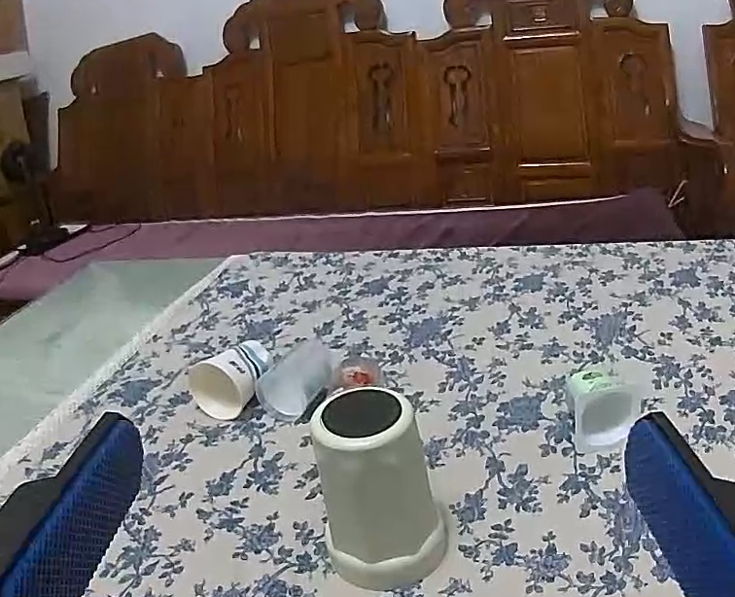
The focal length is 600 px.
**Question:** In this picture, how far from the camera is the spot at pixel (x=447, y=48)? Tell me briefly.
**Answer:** Looks like 1.54 meters.

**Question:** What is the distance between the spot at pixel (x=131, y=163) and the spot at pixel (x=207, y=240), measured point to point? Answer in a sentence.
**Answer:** I get 0.59 meters.

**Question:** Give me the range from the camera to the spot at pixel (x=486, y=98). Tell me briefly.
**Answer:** About 1.54 meters from the camera.

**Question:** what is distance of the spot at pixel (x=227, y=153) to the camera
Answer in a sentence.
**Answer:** It's about 1.83 meters away.

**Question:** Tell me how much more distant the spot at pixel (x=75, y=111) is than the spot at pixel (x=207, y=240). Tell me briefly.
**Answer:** Estimated 0.36 meters.

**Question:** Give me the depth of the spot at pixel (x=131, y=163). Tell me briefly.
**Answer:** About 1.96 meters.

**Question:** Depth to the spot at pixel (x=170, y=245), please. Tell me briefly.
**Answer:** Somewhere near 1.65 meters.

